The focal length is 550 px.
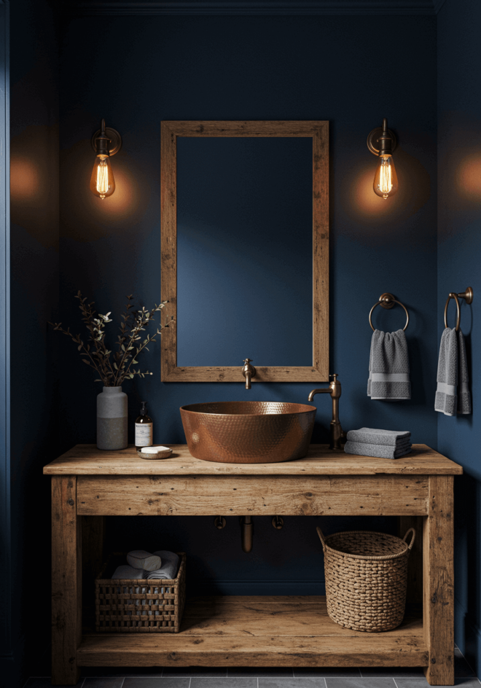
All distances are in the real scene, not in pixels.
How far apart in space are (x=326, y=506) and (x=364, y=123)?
1.58m

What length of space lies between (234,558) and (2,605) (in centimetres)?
93

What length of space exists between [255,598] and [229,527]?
30 centimetres

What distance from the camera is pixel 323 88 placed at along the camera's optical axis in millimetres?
2344

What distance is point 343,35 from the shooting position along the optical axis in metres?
2.34

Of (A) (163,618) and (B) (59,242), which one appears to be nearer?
(A) (163,618)

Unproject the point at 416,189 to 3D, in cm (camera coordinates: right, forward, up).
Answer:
(75, 235, 66)

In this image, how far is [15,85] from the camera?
1.86 metres

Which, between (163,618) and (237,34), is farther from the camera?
(237,34)

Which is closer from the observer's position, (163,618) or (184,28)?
(163,618)

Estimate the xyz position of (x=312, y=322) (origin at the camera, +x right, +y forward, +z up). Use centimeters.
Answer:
(31, 234, 9)

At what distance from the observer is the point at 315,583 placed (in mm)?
2336

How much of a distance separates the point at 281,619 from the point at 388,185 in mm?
1746

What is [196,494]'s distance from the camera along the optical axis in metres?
1.88

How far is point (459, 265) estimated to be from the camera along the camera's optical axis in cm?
213

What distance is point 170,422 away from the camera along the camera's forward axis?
235 centimetres

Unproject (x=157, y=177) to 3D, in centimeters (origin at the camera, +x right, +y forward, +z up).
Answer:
(-35, 235, 71)

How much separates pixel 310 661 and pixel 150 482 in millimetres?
824

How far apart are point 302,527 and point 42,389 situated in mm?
1216

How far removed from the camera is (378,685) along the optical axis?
6.13 ft

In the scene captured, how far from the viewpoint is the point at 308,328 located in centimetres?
235
